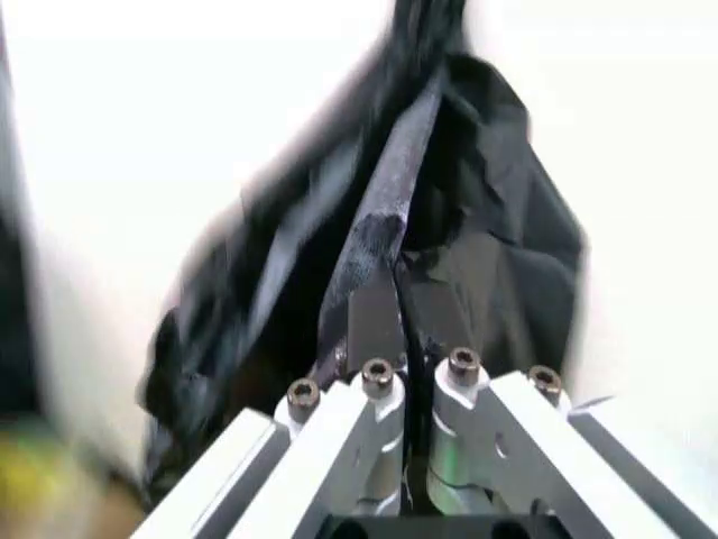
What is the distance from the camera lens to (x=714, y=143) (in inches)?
10.25

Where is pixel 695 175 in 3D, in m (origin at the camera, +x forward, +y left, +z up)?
(0.267, -0.254, 0.052)

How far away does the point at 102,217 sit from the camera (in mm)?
510

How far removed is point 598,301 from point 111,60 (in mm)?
576

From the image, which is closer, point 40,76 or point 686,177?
point 686,177

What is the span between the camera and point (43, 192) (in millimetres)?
547

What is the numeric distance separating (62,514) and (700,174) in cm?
79.4

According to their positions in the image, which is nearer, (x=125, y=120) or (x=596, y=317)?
(x=596, y=317)

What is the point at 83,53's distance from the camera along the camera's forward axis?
1.542 ft

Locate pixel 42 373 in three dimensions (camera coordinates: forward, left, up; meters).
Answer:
(0.617, 0.532, -0.133)

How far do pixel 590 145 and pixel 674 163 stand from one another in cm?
5.7

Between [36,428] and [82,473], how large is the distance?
0.447 ft

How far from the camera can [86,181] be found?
1.669 ft

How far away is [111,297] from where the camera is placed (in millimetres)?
531

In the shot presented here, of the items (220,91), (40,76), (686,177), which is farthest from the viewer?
(40,76)

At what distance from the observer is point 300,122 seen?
14.88 inches

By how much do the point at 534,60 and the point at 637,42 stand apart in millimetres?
69

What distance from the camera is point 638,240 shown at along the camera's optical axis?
287 mm

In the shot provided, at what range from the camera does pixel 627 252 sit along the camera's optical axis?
0.954 feet

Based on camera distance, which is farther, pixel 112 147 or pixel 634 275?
pixel 112 147

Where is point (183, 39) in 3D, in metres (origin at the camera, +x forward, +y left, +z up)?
(0.412, 0.193, 0.196)

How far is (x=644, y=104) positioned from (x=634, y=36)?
38mm

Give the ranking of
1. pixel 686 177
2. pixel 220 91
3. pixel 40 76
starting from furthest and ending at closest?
pixel 40 76
pixel 220 91
pixel 686 177
